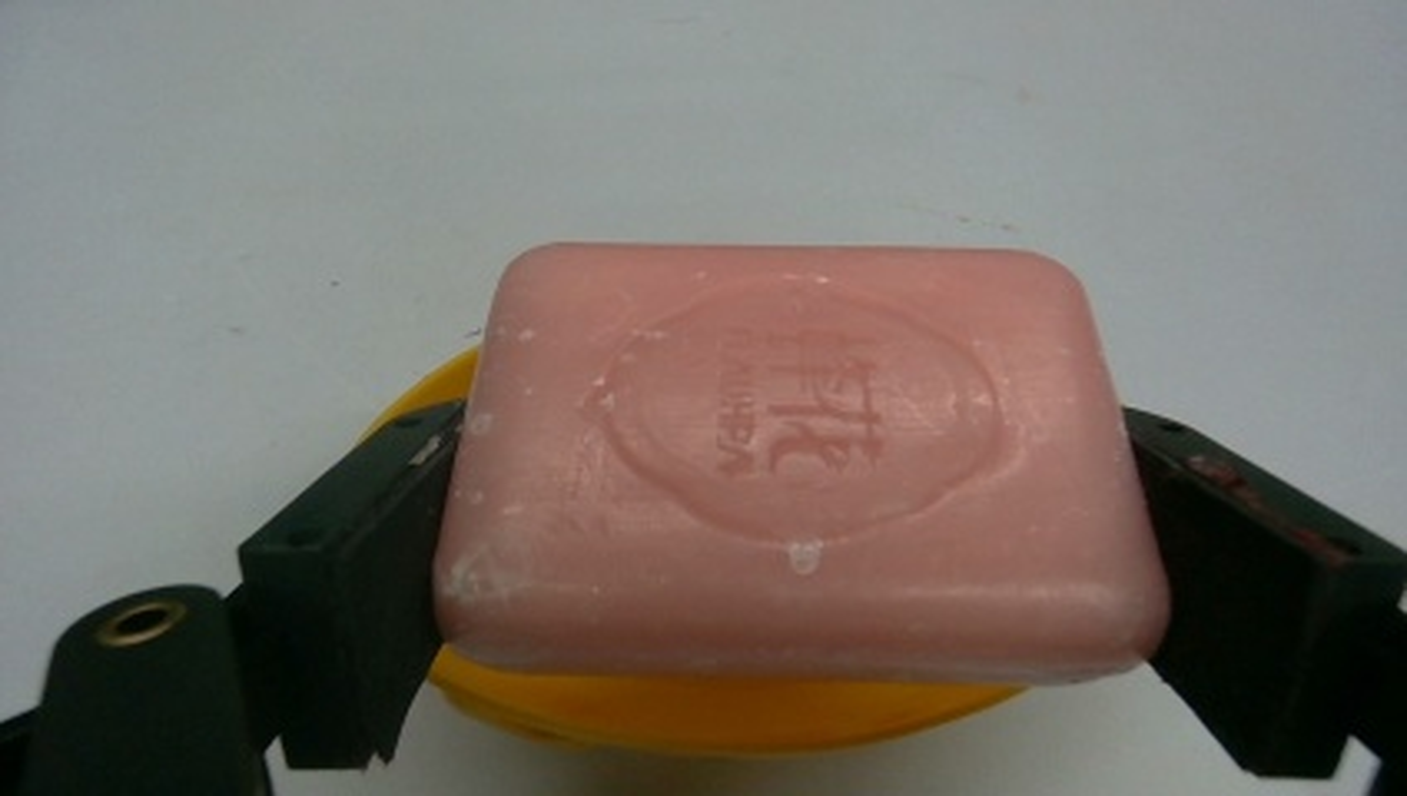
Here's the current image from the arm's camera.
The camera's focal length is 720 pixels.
**What gripper opening do I need for the pink soap bar? Tell me briefly.**
49 millimeters, roughly.

**In the real world, how long is the pink soap bar? Tell me briefly.**
Somewhere around 73 millimeters.

